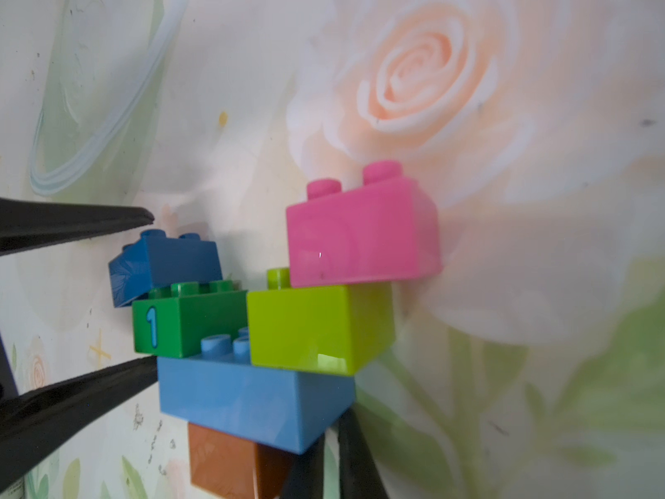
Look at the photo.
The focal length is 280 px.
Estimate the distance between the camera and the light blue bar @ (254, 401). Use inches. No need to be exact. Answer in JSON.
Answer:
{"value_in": 3}
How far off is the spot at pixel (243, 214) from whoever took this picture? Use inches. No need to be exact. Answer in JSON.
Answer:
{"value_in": 5}
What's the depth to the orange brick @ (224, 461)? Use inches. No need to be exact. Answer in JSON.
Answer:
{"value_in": 3}
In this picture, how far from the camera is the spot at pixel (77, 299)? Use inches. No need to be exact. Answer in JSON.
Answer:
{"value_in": 8}
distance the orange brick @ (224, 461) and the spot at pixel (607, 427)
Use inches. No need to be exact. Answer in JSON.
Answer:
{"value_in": 4}
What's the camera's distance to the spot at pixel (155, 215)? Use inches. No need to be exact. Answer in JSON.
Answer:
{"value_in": 6}
